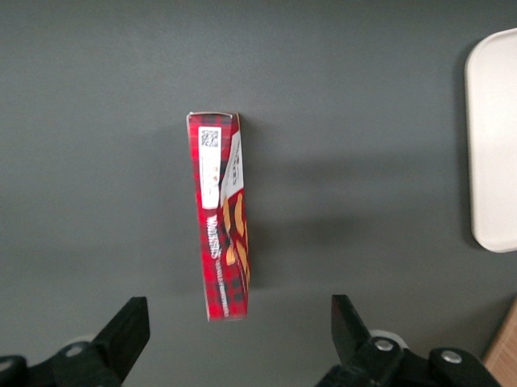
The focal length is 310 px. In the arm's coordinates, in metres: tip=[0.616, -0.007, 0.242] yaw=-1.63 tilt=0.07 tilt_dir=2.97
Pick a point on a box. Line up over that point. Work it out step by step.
Box: at (220, 218)
Where the gripper would land: (251, 194)
Gap right in the image: about -0.027 m
Gap up in the image: about -0.001 m
Image right, in the arm's axes = (cos(yaw), sin(yaw)) = (cos(-1.63), sin(-1.63)) = (-0.059, -0.998)
Image up, in the arm's axes = (-sin(yaw), cos(yaw)) = (0.998, -0.059)
Move = gap right * image right + gap up * image up = -0.027 * (-0.059, -0.998) + (-0.001) * (0.998, -0.059) = (0.001, 0.027) m
New position = tip + move = (0.616, -0.007) + (0.001, 0.027) = (0.617, 0.020) m
Length of the move = sqrt(0.001^2 + 0.027^2) = 0.027 m
Lined up before the move (within 0.02 m)? 0.027 >= 0.02, so no
